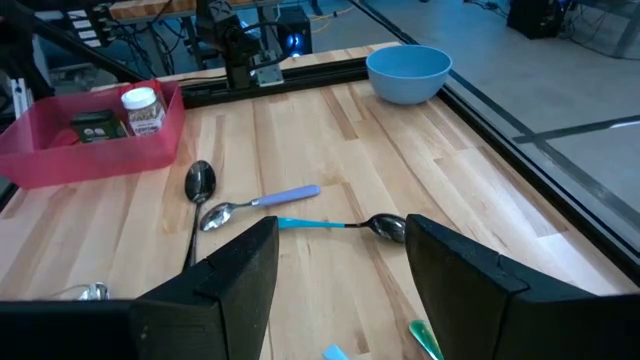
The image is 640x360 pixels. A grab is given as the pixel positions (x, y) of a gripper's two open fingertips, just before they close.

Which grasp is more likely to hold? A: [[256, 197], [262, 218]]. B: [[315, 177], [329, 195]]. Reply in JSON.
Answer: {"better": "A", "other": "slips"}

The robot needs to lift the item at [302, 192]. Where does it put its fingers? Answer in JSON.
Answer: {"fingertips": [[261, 193], [263, 220]]}

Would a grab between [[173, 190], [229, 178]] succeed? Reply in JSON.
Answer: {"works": true}

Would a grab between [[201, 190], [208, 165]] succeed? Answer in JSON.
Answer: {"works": false, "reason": "finger_hits_object"}

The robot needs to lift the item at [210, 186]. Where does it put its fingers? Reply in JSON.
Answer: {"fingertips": [[179, 188], [222, 183]]}

